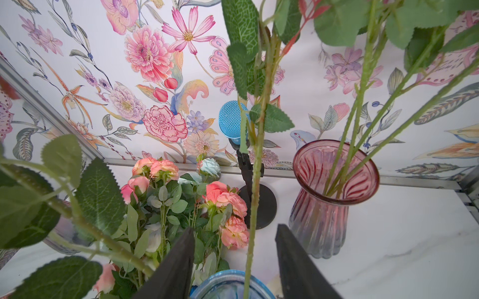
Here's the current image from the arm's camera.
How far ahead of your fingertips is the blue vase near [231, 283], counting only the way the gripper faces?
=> About 2.5 centimetres
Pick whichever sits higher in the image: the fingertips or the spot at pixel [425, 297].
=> The fingertips
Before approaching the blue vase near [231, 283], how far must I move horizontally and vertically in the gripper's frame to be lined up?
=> 0.3 centimetres left, then 9.5 centimetres down
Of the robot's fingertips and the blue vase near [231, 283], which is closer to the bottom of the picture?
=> The blue vase near [231, 283]
